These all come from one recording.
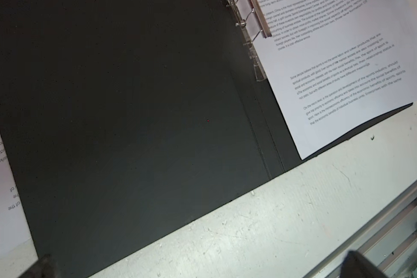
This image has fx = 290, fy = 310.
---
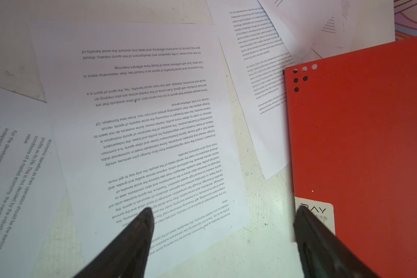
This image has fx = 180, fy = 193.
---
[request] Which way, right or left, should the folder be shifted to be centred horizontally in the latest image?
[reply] left
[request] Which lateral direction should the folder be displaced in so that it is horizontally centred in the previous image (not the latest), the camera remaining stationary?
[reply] right
